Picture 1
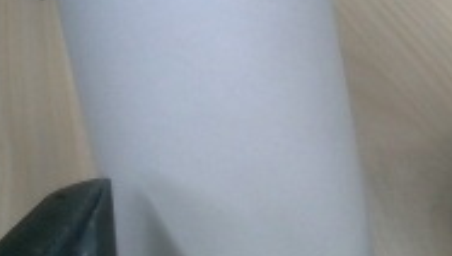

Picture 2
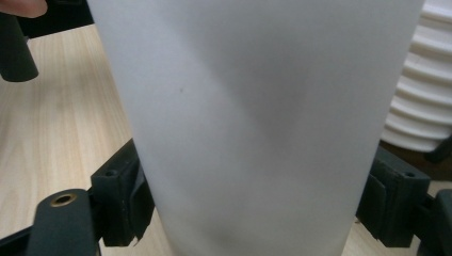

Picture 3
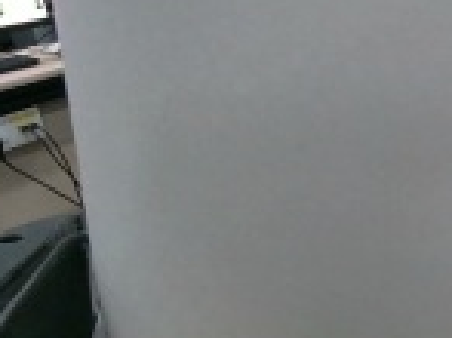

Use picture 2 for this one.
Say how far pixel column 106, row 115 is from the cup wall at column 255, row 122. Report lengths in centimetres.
19.2
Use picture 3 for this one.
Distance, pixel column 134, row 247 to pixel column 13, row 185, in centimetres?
160.6
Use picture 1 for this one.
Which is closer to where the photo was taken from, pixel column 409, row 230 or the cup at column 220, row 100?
cup at column 220, row 100
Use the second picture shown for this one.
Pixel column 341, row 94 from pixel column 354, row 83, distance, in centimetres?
0.3
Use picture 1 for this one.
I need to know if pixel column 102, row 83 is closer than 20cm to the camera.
Yes.
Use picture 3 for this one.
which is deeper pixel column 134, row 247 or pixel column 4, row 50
pixel column 4, row 50
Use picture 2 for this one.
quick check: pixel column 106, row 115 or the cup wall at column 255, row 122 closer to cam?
cup wall at column 255, row 122
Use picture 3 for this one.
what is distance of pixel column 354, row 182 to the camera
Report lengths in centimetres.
5.0
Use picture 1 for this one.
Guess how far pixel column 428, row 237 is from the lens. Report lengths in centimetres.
20.5
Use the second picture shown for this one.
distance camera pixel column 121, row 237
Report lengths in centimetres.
6.1
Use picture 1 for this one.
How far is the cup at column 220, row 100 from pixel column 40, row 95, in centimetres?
19.5
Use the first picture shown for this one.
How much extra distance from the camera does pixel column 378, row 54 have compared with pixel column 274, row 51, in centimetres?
18.4
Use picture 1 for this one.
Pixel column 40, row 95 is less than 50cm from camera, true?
Yes.
